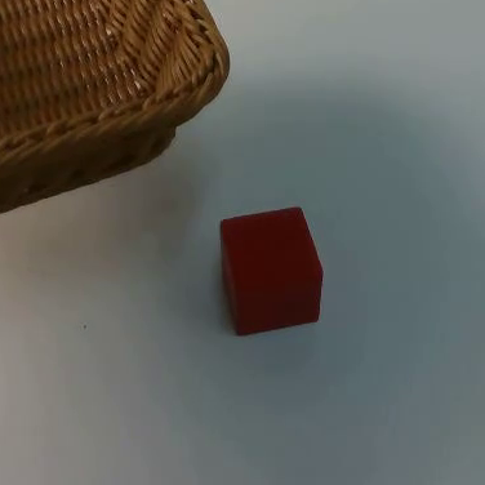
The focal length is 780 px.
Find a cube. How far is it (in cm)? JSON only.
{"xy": [271, 266], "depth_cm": 43.1}
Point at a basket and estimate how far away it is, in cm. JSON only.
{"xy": [36, 44], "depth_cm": 50.9}
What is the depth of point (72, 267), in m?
0.496
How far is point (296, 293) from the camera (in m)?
0.436
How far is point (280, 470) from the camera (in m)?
0.409
